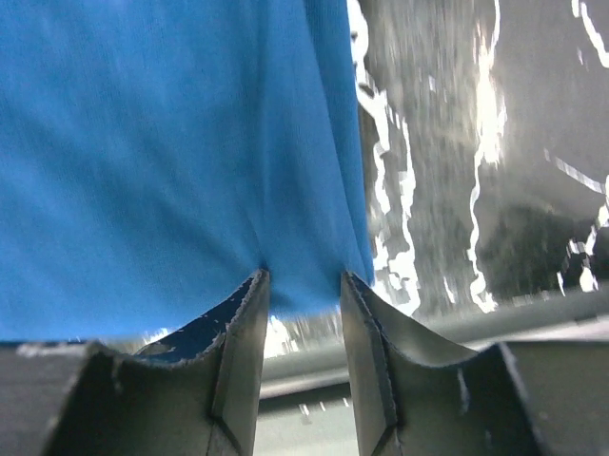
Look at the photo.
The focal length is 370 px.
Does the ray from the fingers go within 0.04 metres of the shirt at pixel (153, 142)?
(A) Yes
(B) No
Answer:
(B)
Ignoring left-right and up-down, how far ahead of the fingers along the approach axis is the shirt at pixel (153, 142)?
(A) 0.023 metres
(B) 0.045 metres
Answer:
(A)
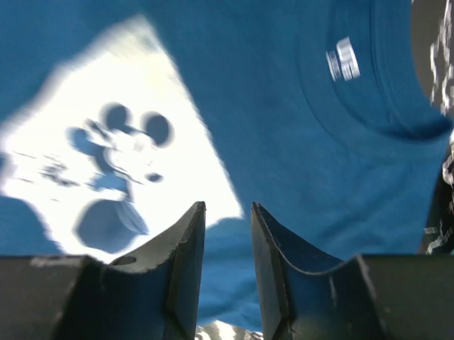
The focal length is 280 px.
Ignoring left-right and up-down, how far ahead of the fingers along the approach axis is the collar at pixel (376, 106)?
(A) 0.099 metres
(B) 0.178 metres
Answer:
(A)
